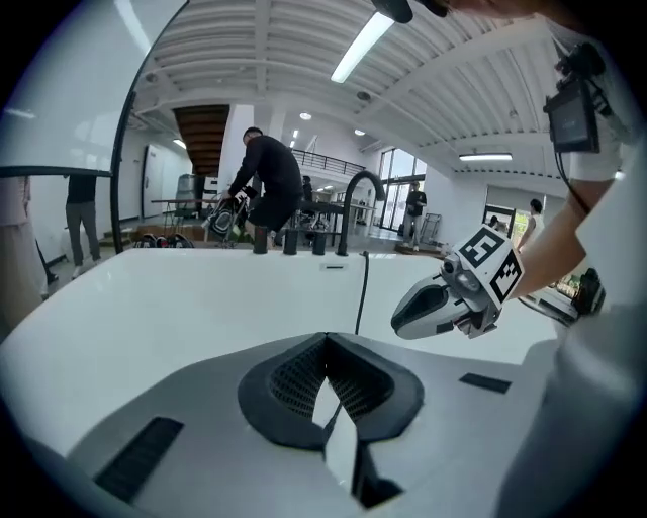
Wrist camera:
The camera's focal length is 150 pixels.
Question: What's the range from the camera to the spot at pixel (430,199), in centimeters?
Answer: 482.6cm.

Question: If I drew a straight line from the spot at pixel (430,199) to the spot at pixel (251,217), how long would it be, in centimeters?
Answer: 615.9cm.

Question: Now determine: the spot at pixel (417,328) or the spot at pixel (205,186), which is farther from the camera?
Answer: The spot at pixel (205,186).

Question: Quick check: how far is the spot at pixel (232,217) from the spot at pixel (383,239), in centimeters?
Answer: 358.7cm.

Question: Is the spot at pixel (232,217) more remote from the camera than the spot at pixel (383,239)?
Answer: No.

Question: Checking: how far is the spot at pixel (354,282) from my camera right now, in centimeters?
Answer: 59.9cm.

